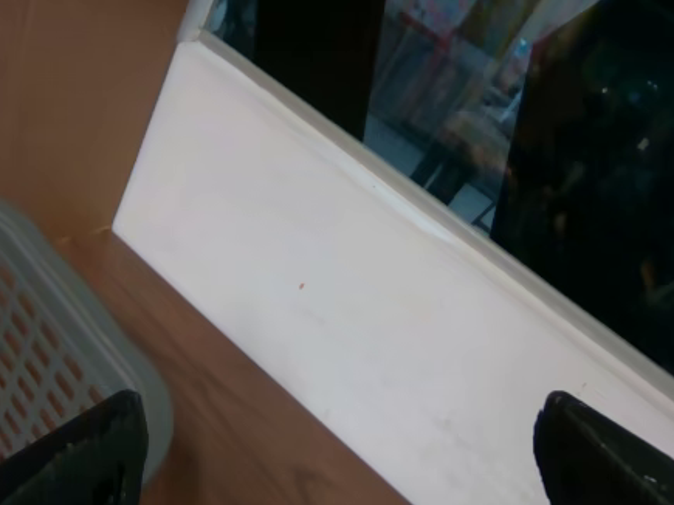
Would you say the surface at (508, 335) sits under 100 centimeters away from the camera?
yes
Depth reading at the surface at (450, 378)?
67.9 centimeters
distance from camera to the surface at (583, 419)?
8.0 centimeters
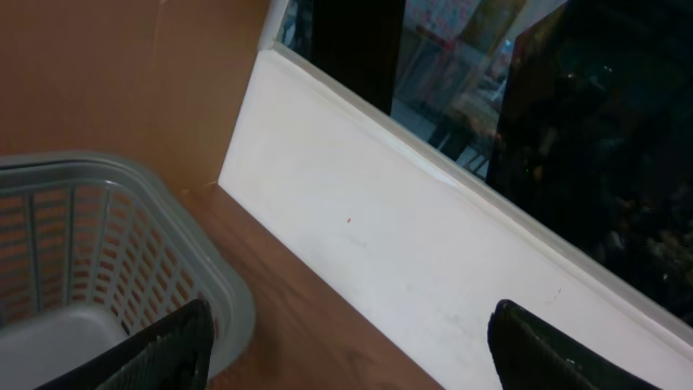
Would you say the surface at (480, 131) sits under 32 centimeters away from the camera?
no
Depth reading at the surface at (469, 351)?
67.0 centimeters
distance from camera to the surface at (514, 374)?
8.2 centimeters
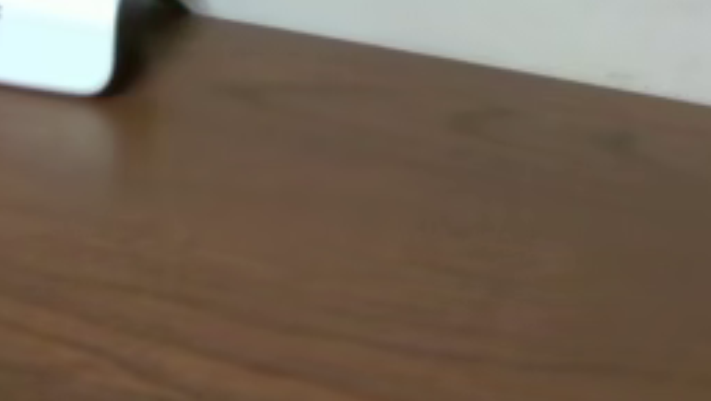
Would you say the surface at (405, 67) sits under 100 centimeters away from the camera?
yes
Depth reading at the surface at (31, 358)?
32.6 centimeters
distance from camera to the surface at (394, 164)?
47.4 centimeters
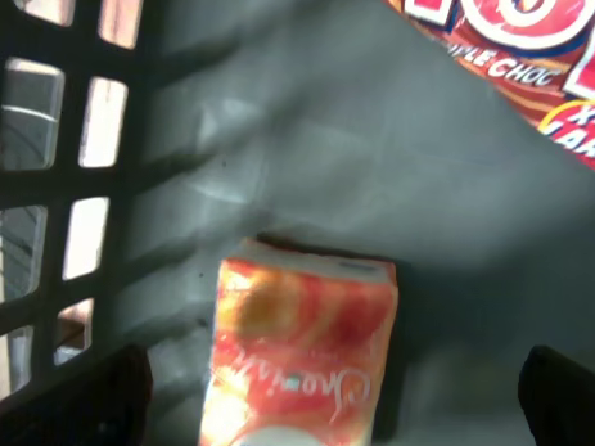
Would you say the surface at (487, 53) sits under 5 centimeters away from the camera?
no
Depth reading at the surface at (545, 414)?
8.0 centimeters
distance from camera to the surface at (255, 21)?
13.2 centimeters
